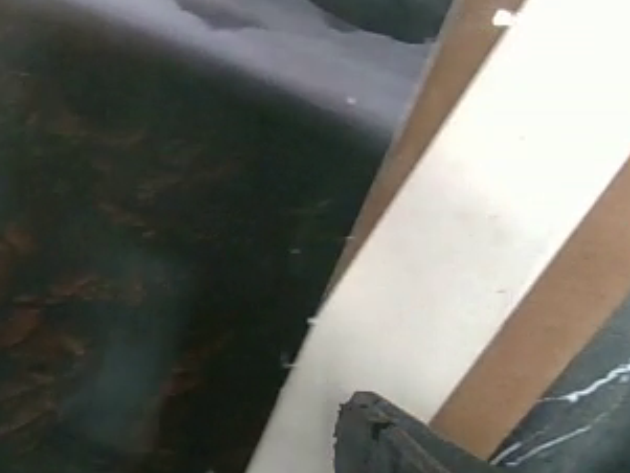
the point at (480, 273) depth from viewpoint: 6.0 inches
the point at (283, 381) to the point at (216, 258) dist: 1.0 inches
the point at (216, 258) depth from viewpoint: 6.1 inches
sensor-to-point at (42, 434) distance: 6.5 inches
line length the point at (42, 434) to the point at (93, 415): 0.4 inches
